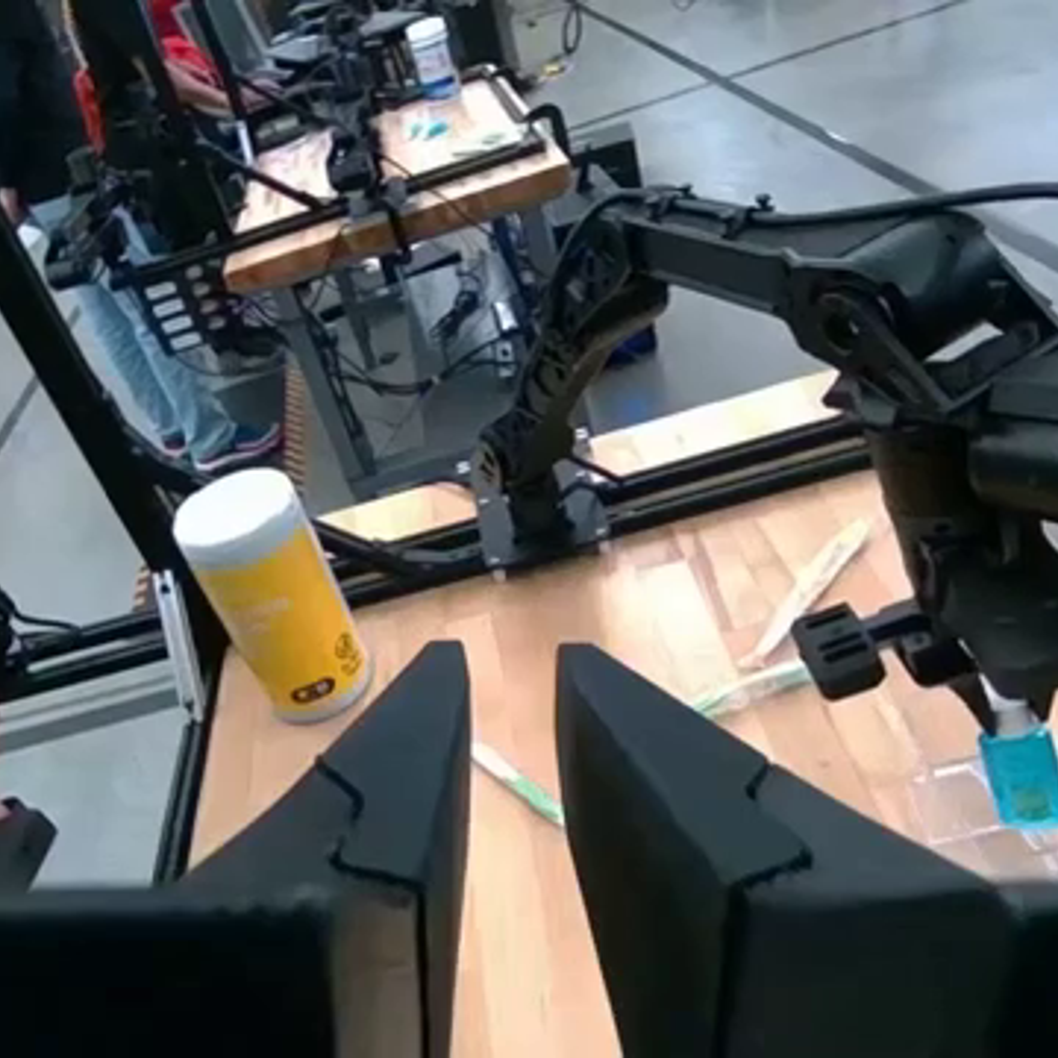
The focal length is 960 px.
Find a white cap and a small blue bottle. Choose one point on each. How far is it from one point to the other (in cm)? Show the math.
White cap: at (242, 515), depth ~ 77.8 cm
Small blue bottle: at (1018, 750), depth ~ 51.5 cm
Offset in the image plane ~ 49.1 cm
Depth offset = 77.8 - 51.5 = 26.3 cm
Straight-line distance = sqrt(offset in the image plane**2 + depth offset**2) = sqrt(49.1**2 + 26.3**2) = 55.7 cm
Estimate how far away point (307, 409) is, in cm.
313.3
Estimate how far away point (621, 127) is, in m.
4.796
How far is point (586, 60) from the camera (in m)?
6.035
